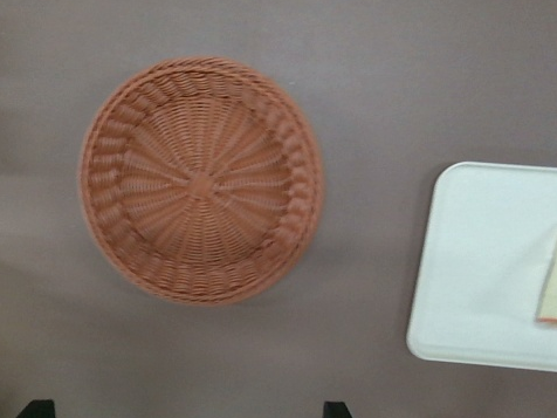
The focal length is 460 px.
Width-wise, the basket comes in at 11.4 inches.
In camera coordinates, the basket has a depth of 22.7 inches.
